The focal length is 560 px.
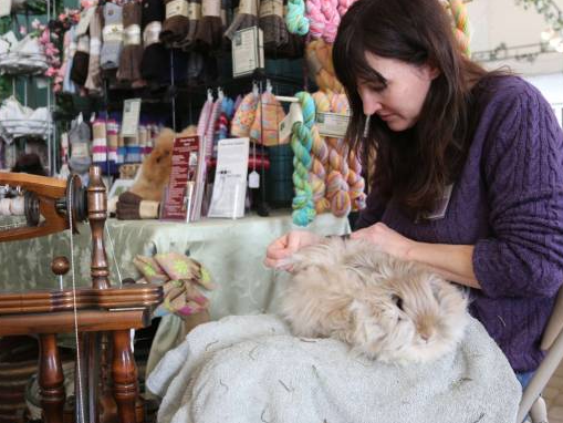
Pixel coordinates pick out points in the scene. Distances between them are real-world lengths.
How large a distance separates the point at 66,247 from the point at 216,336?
1.43m

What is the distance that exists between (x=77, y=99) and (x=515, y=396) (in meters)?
3.65

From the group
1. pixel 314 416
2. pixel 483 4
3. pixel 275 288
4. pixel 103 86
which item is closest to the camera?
pixel 314 416

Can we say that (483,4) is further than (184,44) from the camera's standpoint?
Yes

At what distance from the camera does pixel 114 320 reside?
0.89 m

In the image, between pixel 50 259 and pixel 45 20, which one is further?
pixel 45 20

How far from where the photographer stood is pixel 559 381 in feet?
8.30

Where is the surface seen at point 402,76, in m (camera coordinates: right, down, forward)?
(0.22, -0.25, 1.04)

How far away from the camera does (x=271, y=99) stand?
2.27m

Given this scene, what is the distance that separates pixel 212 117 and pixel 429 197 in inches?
64.4

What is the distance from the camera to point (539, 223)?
0.88 metres

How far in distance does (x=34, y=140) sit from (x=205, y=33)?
181 centimetres

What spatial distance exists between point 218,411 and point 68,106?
3.41 m

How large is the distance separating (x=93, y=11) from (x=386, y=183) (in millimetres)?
2452

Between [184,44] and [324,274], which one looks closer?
[324,274]

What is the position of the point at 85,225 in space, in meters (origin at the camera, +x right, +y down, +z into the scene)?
(-0.73, 0.05, 2.14)

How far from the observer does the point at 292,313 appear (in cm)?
98

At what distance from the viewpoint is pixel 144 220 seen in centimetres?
213

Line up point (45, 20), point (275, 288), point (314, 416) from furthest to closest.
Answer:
point (45, 20), point (275, 288), point (314, 416)

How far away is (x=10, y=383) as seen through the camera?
1975mm

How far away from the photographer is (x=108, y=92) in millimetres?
3420

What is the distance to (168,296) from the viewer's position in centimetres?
159

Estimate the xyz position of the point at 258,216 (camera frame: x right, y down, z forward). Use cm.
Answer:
(-9, 2, 223)
